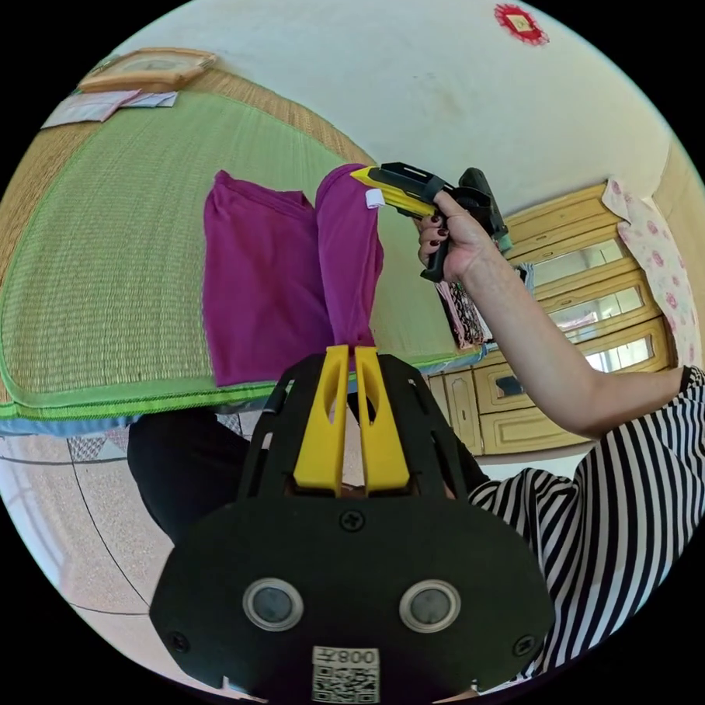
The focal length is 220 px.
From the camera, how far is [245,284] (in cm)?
28.3

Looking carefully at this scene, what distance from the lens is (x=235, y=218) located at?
0.287m

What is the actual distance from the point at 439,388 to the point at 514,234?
5.666ft

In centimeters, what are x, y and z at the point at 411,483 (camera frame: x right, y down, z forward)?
(1.9, 4.3, 6.2)

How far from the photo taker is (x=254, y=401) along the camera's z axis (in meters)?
0.278

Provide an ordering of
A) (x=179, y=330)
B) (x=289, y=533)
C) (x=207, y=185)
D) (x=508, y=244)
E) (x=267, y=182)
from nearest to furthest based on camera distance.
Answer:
(x=289, y=533) → (x=179, y=330) → (x=207, y=185) → (x=267, y=182) → (x=508, y=244)

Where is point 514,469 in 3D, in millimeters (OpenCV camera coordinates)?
(1441, 1030, 1434)

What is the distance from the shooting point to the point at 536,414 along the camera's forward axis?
1.471 m

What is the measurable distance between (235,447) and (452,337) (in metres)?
1.048

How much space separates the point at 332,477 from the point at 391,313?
58.0 cm

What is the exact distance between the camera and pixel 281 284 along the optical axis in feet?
1.083

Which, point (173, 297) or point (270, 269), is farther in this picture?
point (270, 269)

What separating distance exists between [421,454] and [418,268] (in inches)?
39.31

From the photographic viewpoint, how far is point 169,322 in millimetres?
209

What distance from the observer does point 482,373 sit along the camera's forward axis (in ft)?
6.103

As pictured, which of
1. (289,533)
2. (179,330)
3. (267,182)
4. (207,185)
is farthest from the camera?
(267,182)

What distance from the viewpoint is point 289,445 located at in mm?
71

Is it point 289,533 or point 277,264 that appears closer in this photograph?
point 289,533

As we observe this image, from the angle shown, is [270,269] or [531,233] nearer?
[270,269]

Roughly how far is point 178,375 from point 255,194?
338 millimetres

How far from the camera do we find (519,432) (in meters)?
1.567

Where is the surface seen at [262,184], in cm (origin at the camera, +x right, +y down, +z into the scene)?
(-20.0, -37.2, 37.3)

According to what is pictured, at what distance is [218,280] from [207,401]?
0.532ft
